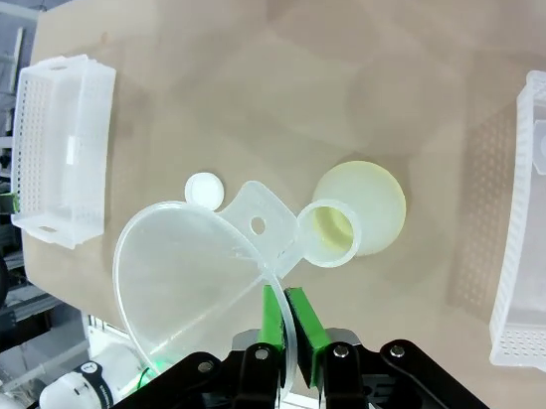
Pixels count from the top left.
Q1. Which one's further back, the funnel at (188, 273) or the surface at (368, 167)? Format: JSON
A1. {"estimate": "surface at (368, 167)"}

Q2. Which one's further back, the surface at (192, 393) or the surface at (4, 380)? Format: JSON
A2. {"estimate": "surface at (4, 380)"}

Q3. Which one's further back, the surface at (3, 54) or the surface at (135, 379)? Format: JSON
A3. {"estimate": "surface at (3, 54)"}

Q4. Which one's further back, the surface at (439, 5) or the surface at (75, 340)? Format: JSON
A4. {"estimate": "surface at (75, 340)"}

Q5. If you stretched a string from the funnel at (188, 273) straight to the surface at (4, 380), how long would it be, in m? Format: JSON
A5. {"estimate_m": 1.941}

Q6. how far is the surface at (135, 379) from the surface at (192, 393) in real life
Give it in m. Format: JSON
A6. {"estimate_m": 0.756}

